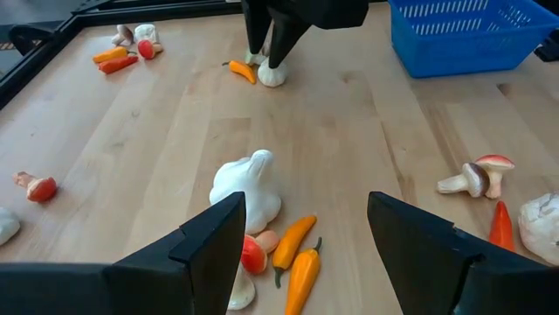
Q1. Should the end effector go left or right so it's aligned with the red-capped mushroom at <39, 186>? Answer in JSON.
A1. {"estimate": "left"}

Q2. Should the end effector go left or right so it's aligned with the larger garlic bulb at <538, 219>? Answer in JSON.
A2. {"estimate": "right"}

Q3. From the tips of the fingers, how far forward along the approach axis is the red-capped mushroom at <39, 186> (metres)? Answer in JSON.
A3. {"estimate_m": 0.140}

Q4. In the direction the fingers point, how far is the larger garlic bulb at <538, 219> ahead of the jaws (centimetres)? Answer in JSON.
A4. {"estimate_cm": 6.4}

